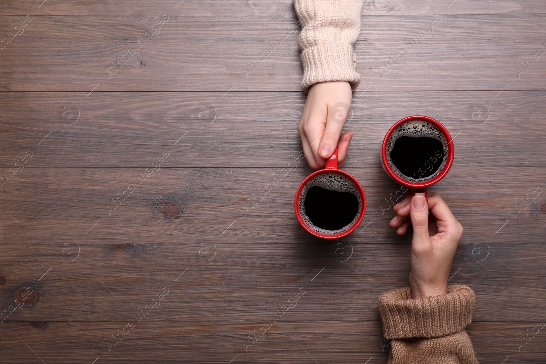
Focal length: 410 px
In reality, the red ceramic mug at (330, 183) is 8 cm wide.
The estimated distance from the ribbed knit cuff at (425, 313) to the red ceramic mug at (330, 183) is 19 cm.
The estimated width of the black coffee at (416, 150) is 7 cm.
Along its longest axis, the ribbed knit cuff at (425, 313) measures 11 cm.
